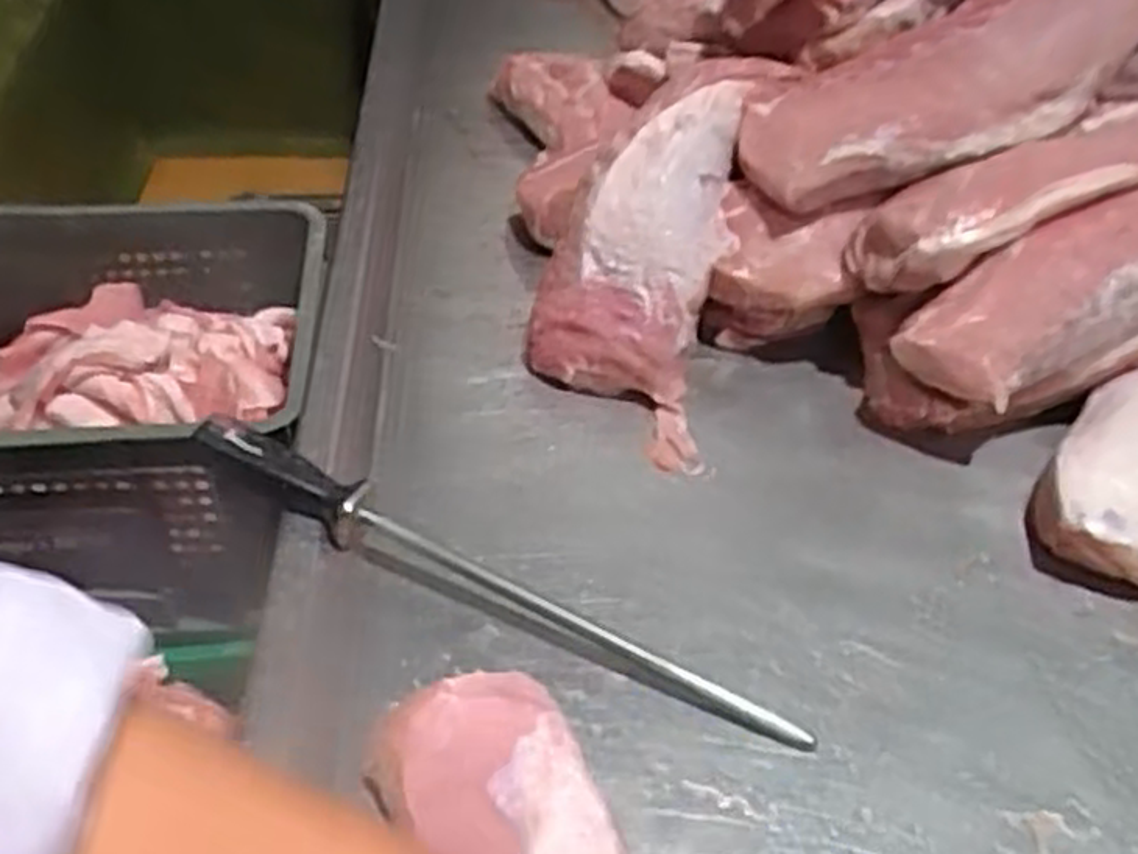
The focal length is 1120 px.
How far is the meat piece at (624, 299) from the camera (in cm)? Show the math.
Edges: (720, 81), (668, 472)
Physical span ≈ 30.5 cm
Span in pixels = √((720 - 668)² + (472 - 81)²) = 394 px
Depth = focal length · physical span / span in pixels = 1120 · 30.5 / 394 = 86.7 cm
